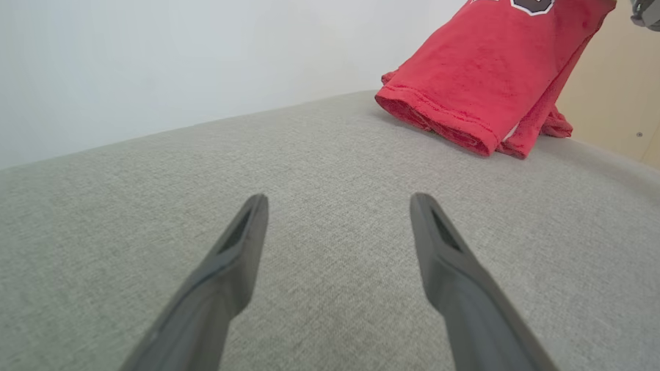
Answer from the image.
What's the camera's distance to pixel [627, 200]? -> approx. 27.5 centimeters
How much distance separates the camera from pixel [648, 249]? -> approx. 21.1 centimeters
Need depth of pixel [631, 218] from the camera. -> approx. 24.7 centimeters
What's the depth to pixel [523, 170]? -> approx. 30.7 centimeters
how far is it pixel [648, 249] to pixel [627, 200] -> approx. 8.1 centimeters
